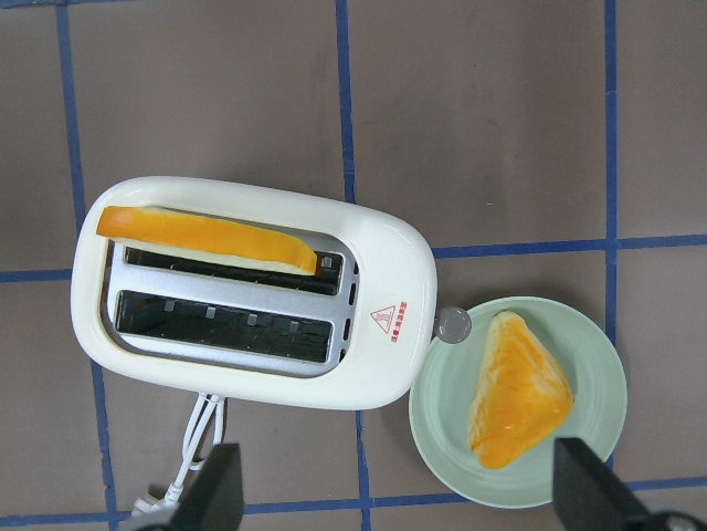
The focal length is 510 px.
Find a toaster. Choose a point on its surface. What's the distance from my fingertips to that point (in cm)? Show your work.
Where the fingertips would meet: pixel (393, 450), depth ≈ 16.0 cm
Toaster: pixel (335, 337), depth ≈ 31.4 cm
Forward = object depth - fingertip depth = 31.4 - 16.0 = 15.4 cm
Right of the fingertips ≈ -2.4 cm
Down from the fingertips ≈ -1.3 cm
Straight-line distance = sqrt(forward^2 + right^2 + down^2) = sqrt(15.4^2 + (-2.4)^2 + (-1.3)^2) = 15.6 cm
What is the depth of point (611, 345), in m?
0.458
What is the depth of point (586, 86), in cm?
45.8
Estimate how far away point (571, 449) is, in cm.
13.5
